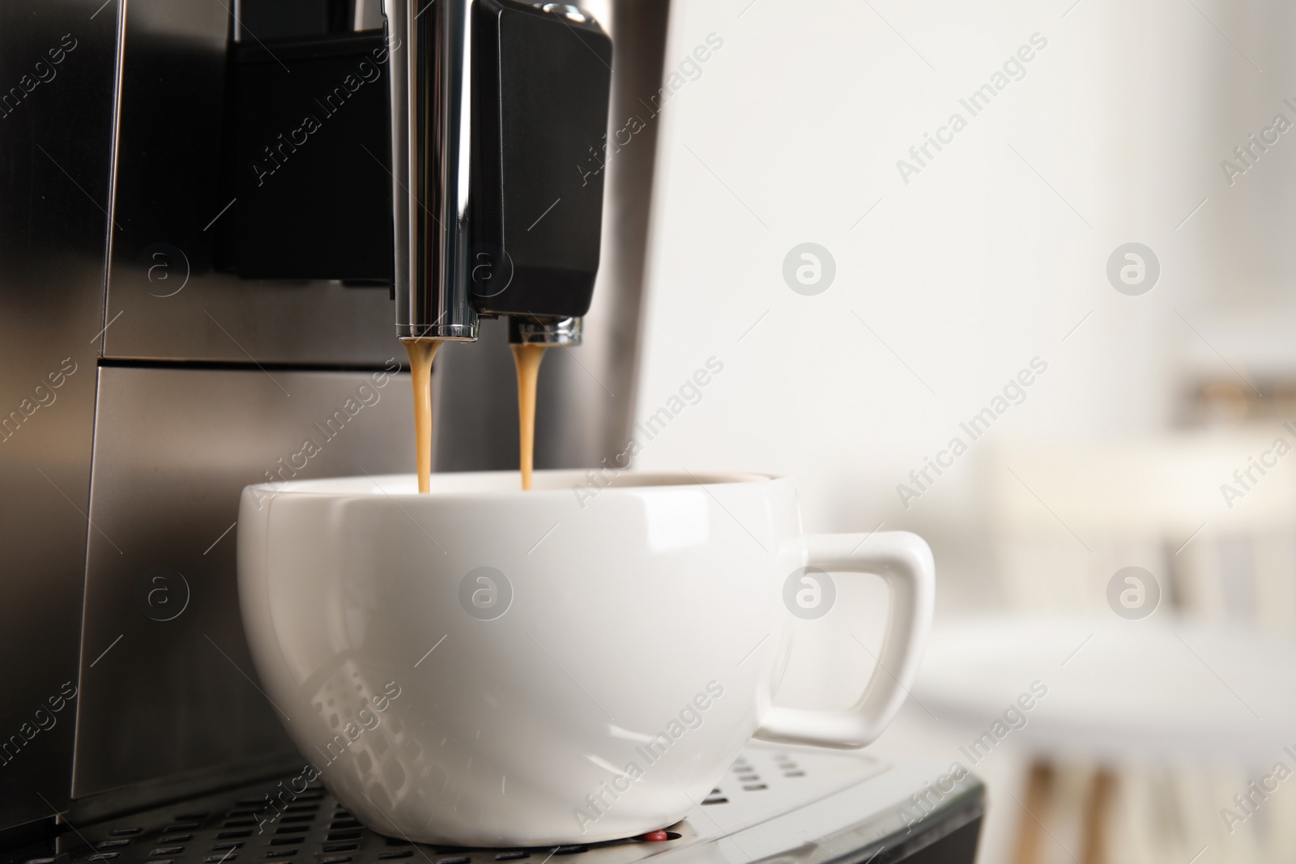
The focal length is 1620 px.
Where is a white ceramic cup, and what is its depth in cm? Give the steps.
Position in the image: (550, 643)
Opposite edges: (254, 648), (923, 632)
Span in the image = √((923 - 254)² + (648 - 632)²) = 669 px
Physical span ≈ 10.9 cm
Depth = focal length · physical span / span in the image = 1620 · 10.9 / 669 = 26.4 cm
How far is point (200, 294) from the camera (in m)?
0.294
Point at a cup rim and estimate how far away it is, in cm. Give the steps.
Position in the image: (502, 485)
Opposite edges: (245, 488), (782, 477)
Span in the image = √((782 - 245)² + (488 - 477)²) = 537 px
Physical span ≈ 10.6 cm
Depth = focal length · physical span / span in the image = 1620 · 10.6 / 537 = 32.0 cm
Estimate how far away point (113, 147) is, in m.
0.279
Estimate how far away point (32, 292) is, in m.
0.269
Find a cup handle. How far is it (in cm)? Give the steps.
Position in the image: (897, 640)
Opposite edges: (833, 746), (905, 531)
Span in the image = √((905 - 833)² + (746 - 531)²) = 227 px
Physical span ≈ 4.1 cm
Depth = focal length · physical span / span in the image = 1620 · 4.1 / 227 = 29.3 cm
